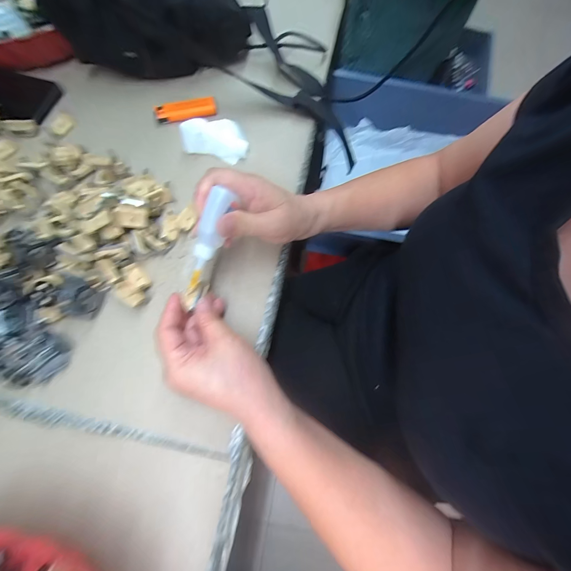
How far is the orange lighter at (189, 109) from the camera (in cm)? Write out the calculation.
Endpoints: (154, 116), (216, 105)
Real size ≈ 8.4 cm
Size in the image = sqrt((216 - 154)^2 + (116 - 105)^2) = 63 px
Focal length ≈ 270 px
Distance = focal length * real size / size in the image = 270 * 8.4 / 63 = 36.0 cm
